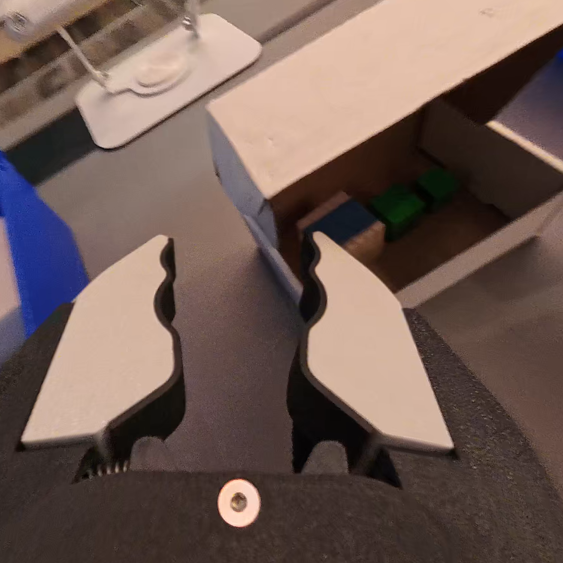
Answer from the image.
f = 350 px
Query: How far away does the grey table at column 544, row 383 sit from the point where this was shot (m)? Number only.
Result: 0.204
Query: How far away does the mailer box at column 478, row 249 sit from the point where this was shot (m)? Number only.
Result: 0.202
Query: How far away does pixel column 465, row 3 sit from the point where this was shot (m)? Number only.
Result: 0.126
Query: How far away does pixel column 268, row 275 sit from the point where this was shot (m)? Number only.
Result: 0.262
